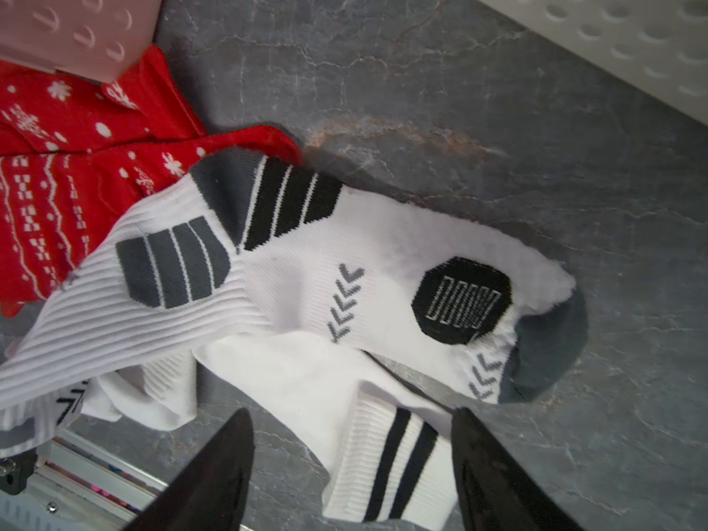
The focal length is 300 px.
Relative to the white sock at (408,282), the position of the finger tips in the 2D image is lower.
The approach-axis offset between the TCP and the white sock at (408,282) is 7.0 cm.
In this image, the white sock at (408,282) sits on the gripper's right.
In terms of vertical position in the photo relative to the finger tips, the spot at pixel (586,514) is further down.
